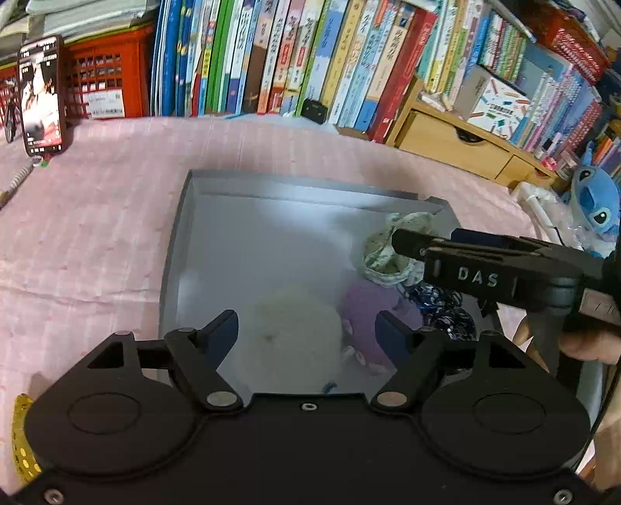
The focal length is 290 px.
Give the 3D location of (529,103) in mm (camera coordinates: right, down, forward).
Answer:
(394, -252, 356)

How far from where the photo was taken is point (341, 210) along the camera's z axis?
305 millimetres

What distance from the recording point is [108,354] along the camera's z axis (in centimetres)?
7.1

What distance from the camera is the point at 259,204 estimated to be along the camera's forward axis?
28.1 centimetres

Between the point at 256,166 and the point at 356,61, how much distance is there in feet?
0.721

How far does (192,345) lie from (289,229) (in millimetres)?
197

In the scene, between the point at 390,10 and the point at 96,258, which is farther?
the point at 390,10

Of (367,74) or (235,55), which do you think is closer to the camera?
(235,55)

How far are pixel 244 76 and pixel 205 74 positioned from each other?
0.183 ft

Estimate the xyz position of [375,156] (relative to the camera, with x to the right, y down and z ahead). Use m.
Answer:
(0.097, -0.128, 0.401)

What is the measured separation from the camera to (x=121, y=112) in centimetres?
30.7

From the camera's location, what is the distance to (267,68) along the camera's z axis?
344 millimetres

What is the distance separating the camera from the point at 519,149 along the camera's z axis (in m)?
0.430

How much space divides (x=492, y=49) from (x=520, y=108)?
11.5 cm

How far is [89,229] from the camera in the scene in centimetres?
21.7

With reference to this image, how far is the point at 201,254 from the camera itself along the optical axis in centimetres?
23.4

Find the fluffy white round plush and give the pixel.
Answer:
(294, 330)

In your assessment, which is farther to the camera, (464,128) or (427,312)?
(464,128)
